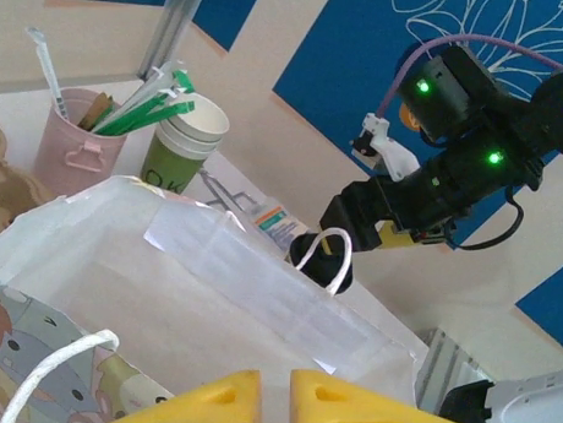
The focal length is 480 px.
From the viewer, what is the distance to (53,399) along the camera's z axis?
21.2 centimetres

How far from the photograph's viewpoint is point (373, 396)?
79mm

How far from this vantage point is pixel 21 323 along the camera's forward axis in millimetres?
198

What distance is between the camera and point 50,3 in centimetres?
68.3

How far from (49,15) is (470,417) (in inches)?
29.78

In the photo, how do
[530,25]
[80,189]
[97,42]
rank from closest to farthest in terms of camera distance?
[80,189] < [530,25] < [97,42]

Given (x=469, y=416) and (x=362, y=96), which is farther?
(x=362, y=96)

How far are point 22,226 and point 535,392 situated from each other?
1.532ft

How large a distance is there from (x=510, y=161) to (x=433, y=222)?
0.288 feet

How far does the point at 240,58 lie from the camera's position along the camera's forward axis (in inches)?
34.51

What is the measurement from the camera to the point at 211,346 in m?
0.331

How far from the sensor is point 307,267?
56.9 centimetres

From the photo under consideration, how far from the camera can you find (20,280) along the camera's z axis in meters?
0.230

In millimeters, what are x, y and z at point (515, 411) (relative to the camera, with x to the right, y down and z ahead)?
(223, 190, 460)

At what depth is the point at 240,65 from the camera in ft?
2.889

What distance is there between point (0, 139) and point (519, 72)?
0.666 metres

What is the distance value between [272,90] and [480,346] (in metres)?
0.571

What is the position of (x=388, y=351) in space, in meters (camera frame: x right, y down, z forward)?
(0.065, 0.085, 0.294)

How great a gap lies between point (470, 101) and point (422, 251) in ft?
1.487

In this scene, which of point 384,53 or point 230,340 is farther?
point 384,53

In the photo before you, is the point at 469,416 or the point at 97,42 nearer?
the point at 469,416

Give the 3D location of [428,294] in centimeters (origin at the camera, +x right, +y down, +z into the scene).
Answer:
(25.4, 14.4, 83.6)

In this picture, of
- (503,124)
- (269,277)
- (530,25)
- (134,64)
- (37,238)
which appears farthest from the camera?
(134,64)
